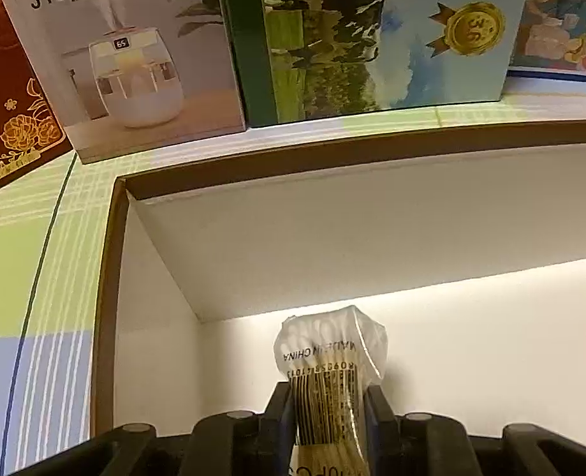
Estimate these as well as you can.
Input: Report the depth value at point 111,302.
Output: About 0.144 m
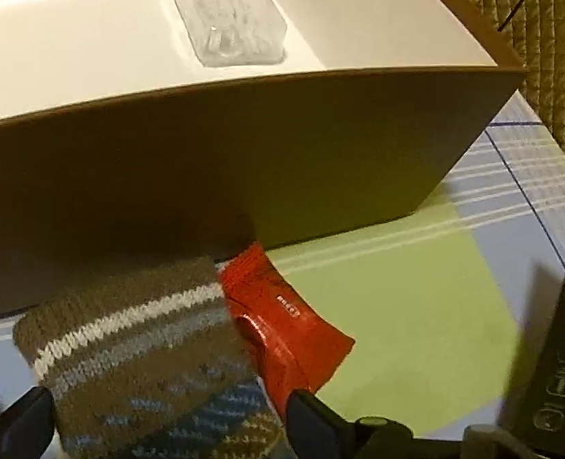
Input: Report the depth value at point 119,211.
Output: About 0.164 m
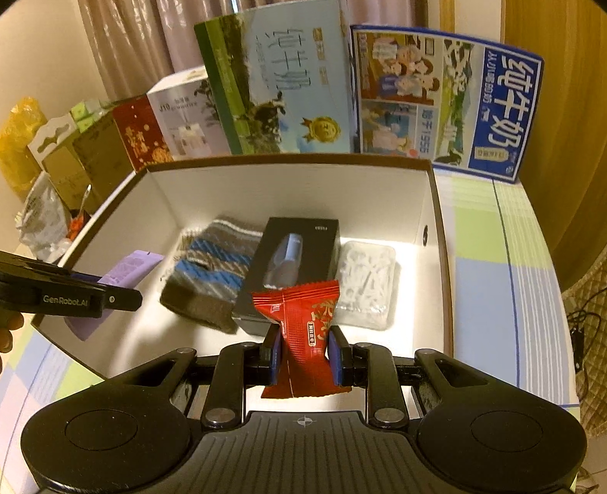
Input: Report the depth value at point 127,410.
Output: About 0.049 m
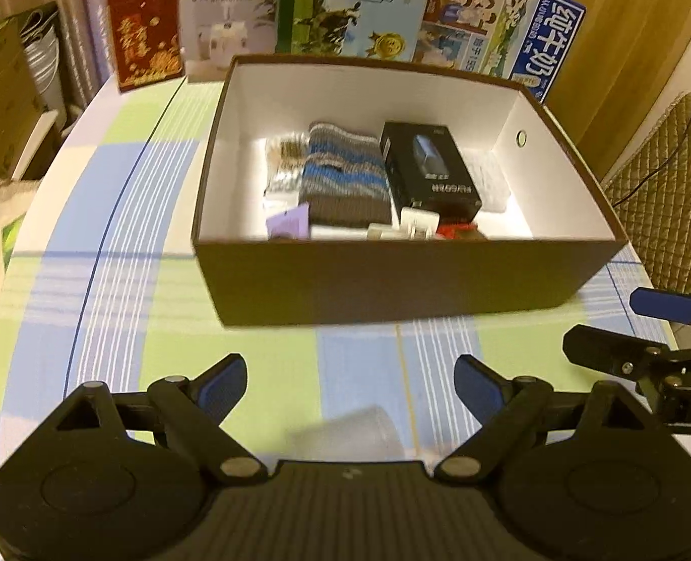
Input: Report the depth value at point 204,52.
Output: About 0.437 m
